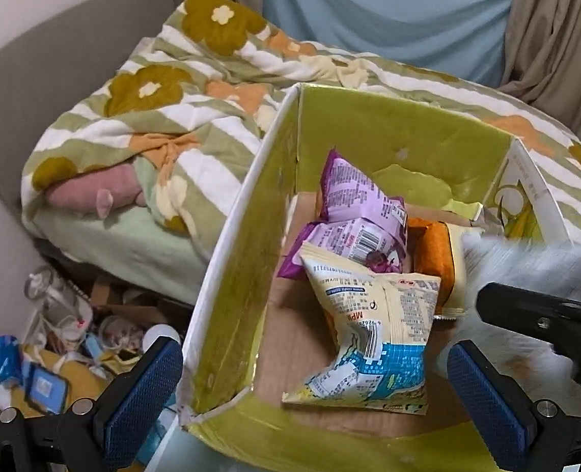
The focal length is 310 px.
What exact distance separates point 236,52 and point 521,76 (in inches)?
46.11

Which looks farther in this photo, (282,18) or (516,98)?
(282,18)

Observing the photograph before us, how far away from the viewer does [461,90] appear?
895mm

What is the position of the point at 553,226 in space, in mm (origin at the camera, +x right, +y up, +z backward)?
(227, 12, -201)

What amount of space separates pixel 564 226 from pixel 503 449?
22.8 cm

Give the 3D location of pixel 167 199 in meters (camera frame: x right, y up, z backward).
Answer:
(-0.250, 0.076, -0.599)

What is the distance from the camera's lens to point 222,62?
0.925 meters

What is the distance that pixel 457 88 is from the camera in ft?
2.948

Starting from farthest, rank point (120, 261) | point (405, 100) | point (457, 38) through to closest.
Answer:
point (457, 38) → point (120, 261) → point (405, 100)

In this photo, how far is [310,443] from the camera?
0.505 feet

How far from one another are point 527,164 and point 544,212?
62 millimetres

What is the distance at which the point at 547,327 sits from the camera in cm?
8.5

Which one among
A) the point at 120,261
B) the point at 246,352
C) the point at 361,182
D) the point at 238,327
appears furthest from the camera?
the point at 120,261

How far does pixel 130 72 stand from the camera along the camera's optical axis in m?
0.819

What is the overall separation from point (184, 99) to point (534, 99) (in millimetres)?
1407

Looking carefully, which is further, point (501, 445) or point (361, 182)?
point (361, 182)

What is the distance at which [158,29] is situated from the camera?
106.3 cm

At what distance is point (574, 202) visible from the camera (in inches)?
24.72

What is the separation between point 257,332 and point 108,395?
186 mm

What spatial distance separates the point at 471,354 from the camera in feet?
0.288

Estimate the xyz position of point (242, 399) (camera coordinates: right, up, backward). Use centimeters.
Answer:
(-3.6, -11.5, -20.0)

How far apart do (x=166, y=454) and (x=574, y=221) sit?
3.170ft

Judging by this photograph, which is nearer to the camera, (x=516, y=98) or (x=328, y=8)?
(x=516, y=98)
